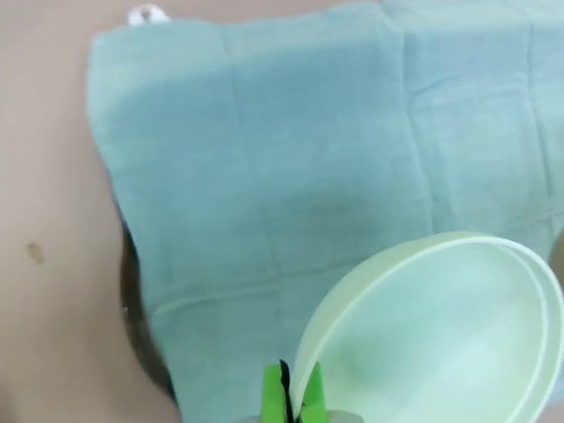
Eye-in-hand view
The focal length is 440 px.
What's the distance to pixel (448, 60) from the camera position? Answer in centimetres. 28.9
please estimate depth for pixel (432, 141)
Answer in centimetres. 29.6
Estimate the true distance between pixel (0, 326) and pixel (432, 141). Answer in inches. 12.7
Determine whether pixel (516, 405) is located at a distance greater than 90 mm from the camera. Yes
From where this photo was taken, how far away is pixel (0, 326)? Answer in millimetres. 251
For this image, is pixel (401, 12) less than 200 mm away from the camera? No
